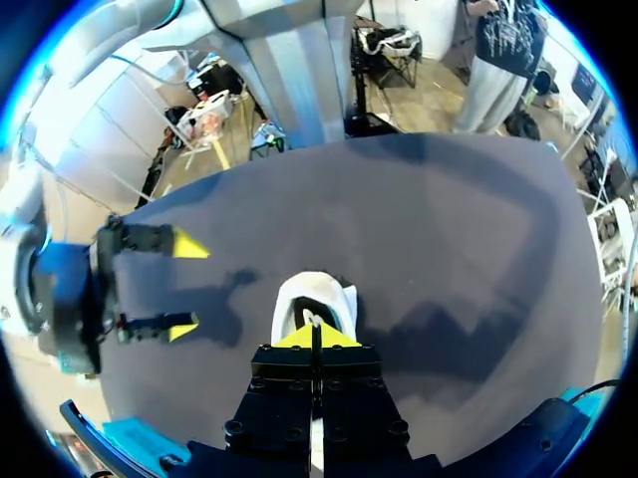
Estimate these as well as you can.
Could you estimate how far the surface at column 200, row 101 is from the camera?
67.3 in.
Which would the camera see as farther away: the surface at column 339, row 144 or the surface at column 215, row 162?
The surface at column 215, row 162.
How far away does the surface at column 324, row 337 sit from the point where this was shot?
3.7 in.
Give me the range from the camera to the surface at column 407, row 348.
9.6 in.
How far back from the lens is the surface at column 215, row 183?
16.2 in.
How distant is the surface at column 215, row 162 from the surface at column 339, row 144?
62.6 in.
